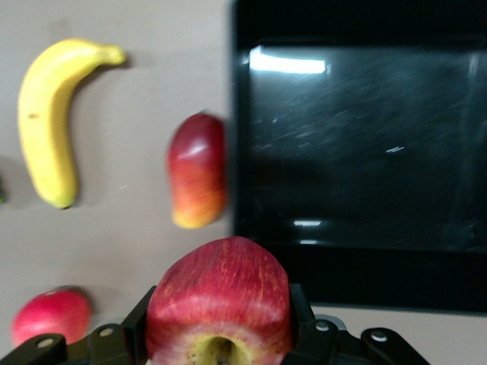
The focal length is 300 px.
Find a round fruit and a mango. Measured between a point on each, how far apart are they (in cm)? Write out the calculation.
Round fruit: at (50, 317), depth ≈ 33.6 cm
Mango: at (198, 171), depth ≈ 27.6 cm
Difference across the image ≈ 24.4 cm
Depth difference = 33.6 - 27.6 = 6.0 cm
Straight-line distance = √(difference across the image² + depth difference²) = √(24.4² + 6.0²) = 25.1 cm
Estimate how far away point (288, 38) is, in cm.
28.5
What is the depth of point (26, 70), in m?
0.324
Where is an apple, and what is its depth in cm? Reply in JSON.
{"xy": [219, 305], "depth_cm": 11.3}
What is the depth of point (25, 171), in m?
0.354
